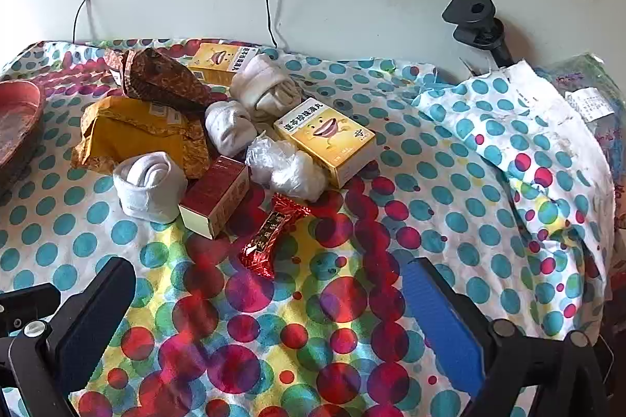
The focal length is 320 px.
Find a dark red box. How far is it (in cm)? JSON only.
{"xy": [216, 196], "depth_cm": 23.6}
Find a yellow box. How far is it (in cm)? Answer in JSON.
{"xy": [328, 137], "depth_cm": 27.3}
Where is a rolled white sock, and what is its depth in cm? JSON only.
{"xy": [149, 185], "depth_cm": 22.3}
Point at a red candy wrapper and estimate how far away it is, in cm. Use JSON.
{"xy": [273, 234], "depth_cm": 22.4}
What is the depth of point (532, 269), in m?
0.215
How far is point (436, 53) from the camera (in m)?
0.416
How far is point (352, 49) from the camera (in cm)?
45.0
